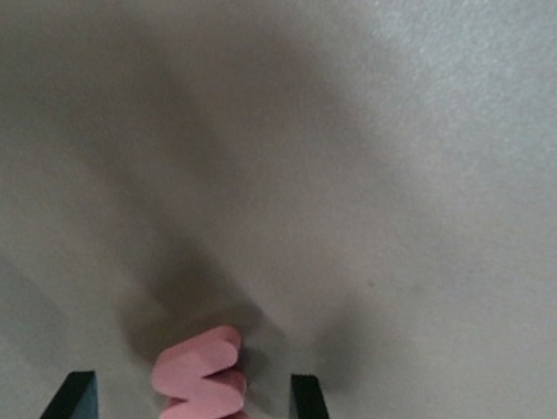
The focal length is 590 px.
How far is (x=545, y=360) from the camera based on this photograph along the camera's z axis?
0.525ft

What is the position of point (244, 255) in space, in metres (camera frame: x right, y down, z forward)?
(-0.009, 0.012, 0.151)

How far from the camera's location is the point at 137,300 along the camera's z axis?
15.5 centimetres

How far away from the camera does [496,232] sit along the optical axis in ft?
0.49

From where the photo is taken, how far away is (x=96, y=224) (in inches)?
5.84

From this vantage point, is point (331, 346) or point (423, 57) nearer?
point (423, 57)

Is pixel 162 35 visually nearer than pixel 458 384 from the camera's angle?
Yes

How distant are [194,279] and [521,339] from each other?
3.40 inches

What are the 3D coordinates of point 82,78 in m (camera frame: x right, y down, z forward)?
(-0.047, -0.031, 0.137)

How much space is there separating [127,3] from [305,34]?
4.2 centimetres

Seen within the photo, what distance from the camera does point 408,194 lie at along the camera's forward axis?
5.75 inches

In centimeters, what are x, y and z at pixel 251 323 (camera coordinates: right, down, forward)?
(-0.7, 3.0, 15.7)

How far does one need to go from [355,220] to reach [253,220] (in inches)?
1.00

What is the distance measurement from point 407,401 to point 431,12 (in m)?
0.10

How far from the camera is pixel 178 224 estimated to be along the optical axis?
0.487 ft

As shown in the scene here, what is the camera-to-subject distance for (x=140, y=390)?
0.536 feet

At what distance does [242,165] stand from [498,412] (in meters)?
0.10

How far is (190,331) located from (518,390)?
89 mm

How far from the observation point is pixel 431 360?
16.0 cm

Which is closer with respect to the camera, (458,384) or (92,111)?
(92,111)

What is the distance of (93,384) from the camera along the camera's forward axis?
0.499ft
